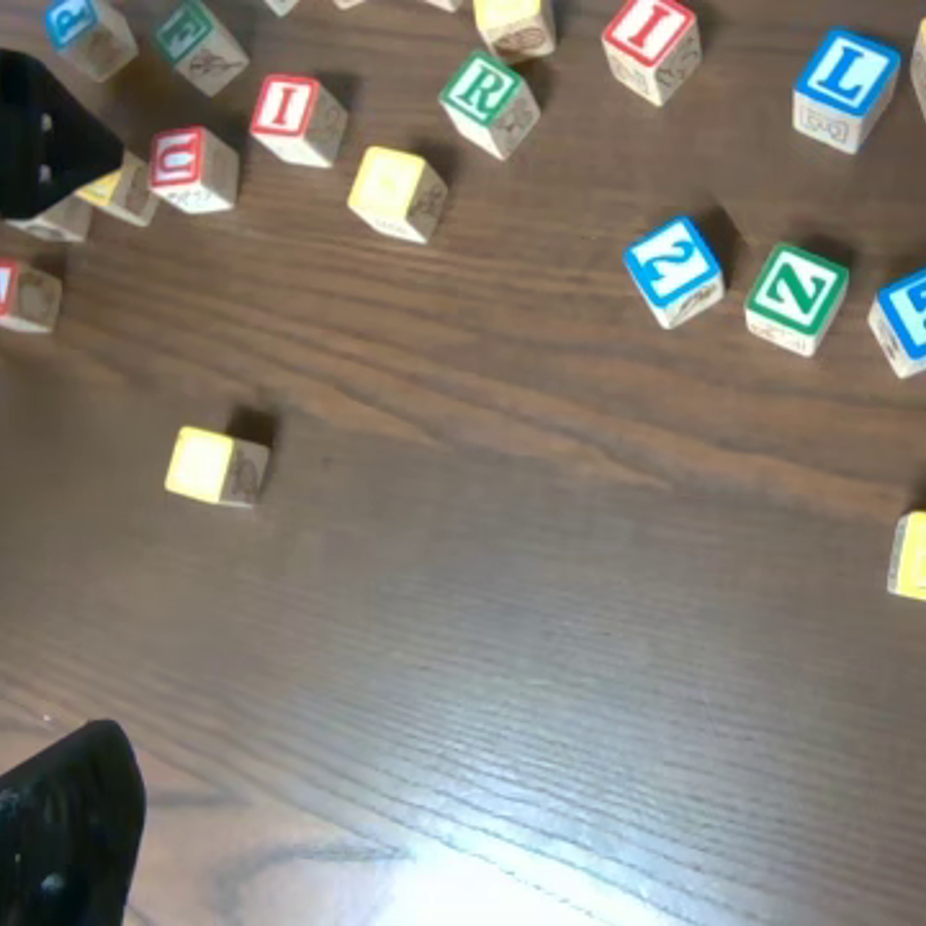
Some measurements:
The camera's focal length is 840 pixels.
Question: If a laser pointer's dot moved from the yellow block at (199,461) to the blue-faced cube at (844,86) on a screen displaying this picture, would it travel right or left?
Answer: right

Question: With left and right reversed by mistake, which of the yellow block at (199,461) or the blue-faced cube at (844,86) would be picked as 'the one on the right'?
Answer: the yellow block

